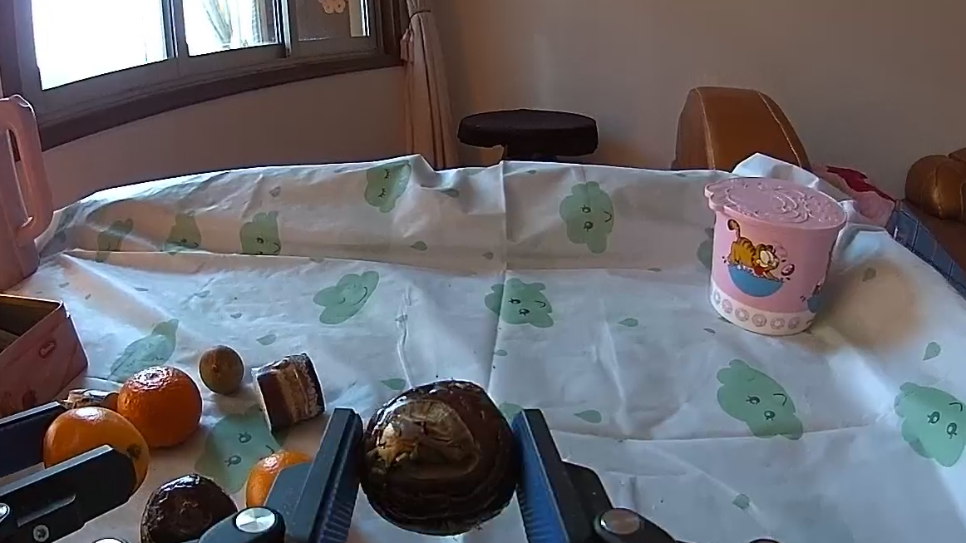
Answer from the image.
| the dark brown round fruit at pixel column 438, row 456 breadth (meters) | 0.035 |
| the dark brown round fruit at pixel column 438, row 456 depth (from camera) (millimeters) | 101 |
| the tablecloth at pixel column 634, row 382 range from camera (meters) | 0.260 |
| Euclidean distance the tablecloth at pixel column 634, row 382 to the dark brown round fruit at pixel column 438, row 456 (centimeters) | 19.3 |
